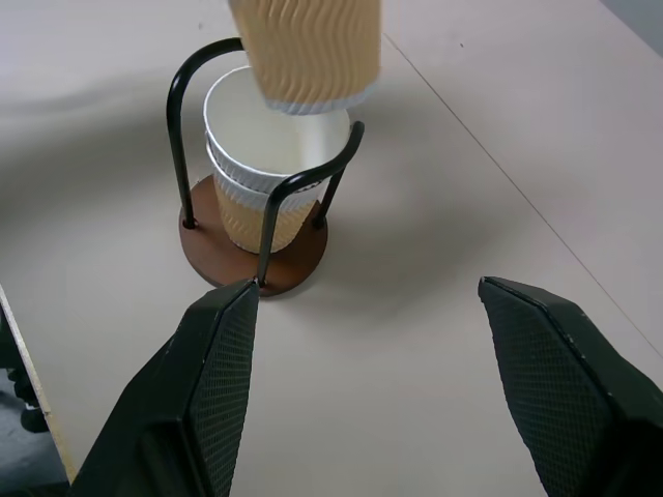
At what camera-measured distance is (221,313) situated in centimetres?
7.7

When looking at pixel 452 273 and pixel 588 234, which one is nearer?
pixel 452 273

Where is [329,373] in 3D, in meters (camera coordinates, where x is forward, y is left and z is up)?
(0.270, -0.002, -0.081)

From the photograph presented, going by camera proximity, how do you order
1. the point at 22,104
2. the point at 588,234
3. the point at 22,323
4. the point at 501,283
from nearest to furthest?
the point at 501,283
the point at 22,323
the point at 22,104
the point at 588,234

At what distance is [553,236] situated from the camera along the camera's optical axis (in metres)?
0.366

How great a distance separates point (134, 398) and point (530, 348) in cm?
7.2

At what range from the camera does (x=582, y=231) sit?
377 mm

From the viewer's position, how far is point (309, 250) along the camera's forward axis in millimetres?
296

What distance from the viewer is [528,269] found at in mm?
343

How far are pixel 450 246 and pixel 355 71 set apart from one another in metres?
0.212

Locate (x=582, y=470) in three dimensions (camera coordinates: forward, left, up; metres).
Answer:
(0.065, -0.041, -0.035)

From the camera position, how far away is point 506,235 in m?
0.353

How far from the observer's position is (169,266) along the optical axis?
0.277 metres

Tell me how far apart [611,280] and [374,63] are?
32.5 centimetres

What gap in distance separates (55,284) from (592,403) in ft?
0.939

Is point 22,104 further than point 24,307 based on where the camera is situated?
Yes

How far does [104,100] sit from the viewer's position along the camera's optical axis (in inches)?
12.45

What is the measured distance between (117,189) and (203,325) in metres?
0.256

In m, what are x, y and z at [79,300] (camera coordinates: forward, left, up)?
(0.255, 0.155, -0.032)

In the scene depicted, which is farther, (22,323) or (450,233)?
(450,233)

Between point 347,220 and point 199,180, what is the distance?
116 mm

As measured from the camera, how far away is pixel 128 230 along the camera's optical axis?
28.1 centimetres

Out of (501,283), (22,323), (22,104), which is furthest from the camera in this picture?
(22,104)
